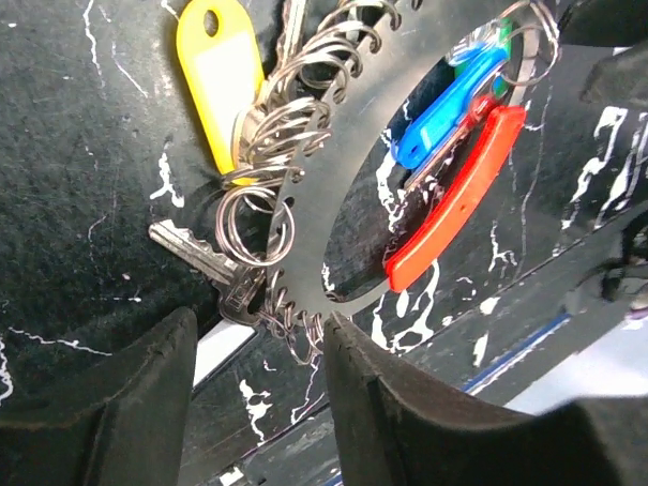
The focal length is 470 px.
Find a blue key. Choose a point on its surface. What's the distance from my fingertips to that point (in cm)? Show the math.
Where the fingertips would meet: at (257, 316), depth ≈ 14.9 cm
Blue key: at (425, 136), depth ≈ 15.5 cm
Forward = object depth − fingertip depth = 15.5 − 14.9 = 0.6 cm
Right of the fingertips ≈ 5.7 cm
Down from the fingertips ≈ -6.0 cm
Distance = √(forward² + right² + down²) = √(0.6² + 5.7² + (-6.0)²) = 8.3 cm
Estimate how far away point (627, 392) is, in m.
0.51
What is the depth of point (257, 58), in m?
0.12
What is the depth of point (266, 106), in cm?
12.3
